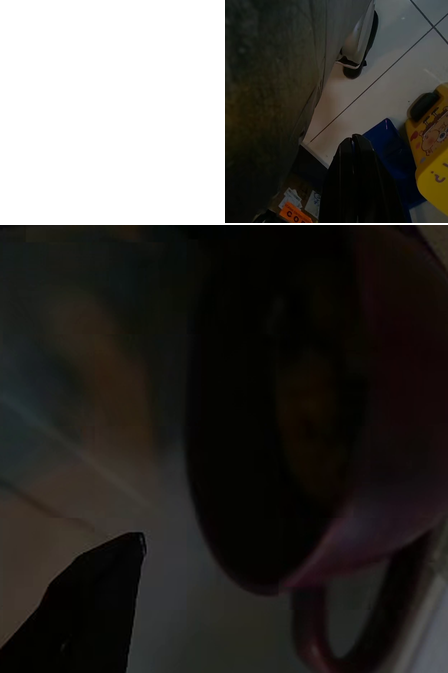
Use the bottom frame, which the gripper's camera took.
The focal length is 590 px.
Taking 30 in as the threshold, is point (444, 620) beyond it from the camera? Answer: Nope
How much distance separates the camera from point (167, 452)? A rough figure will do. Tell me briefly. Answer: Point (167, 452) lies at roughly 21 cm from the camera.
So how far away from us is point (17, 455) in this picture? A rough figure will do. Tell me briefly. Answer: The distance between the lens and point (17, 455) is 18 cm.
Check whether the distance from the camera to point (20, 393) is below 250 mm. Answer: Yep
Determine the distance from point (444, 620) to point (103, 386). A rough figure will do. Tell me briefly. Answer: The estimated distance from point (103, 386) to point (444, 620) is 24 cm.
